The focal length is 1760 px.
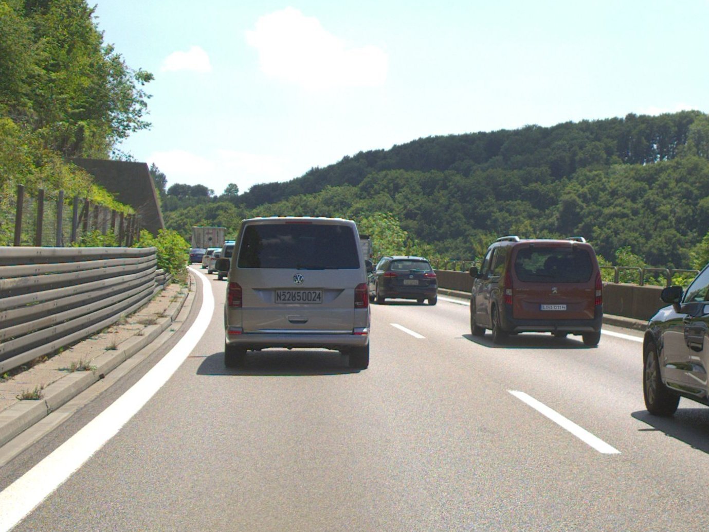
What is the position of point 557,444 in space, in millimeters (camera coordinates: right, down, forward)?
(1634, 1430, 14205)

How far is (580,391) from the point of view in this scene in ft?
64.7

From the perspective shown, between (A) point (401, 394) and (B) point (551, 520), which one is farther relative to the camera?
(A) point (401, 394)

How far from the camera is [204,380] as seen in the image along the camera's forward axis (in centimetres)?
2037

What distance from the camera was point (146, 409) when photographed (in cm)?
1668

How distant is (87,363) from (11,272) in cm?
331

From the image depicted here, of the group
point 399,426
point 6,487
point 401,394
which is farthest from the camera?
point 401,394

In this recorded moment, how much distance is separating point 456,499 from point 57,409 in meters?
6.24

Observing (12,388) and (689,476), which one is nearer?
(689,476)

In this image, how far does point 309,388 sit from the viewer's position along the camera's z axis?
19708 mm

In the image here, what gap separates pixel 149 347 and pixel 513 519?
1633 cm

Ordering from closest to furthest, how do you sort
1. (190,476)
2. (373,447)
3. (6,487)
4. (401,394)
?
1. (6,487)
2. (190,476)
3. (373,447)
4. (401,394)

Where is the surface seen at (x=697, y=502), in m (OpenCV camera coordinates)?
(2.13, 1.46, 10.94)

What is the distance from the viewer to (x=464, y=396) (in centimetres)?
1863

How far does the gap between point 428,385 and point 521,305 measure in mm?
8666

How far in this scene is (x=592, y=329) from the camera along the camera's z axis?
28.7 meters

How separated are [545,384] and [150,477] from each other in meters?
9.60

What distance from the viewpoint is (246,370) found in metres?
22.1

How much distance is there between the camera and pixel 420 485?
11.5 m

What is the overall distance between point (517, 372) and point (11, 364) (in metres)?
7.16

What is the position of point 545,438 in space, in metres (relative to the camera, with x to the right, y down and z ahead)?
(1.59, 1.42, 14.59)

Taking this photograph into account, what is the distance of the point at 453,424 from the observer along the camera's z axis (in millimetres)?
15679

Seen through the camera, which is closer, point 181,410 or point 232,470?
point 232,470
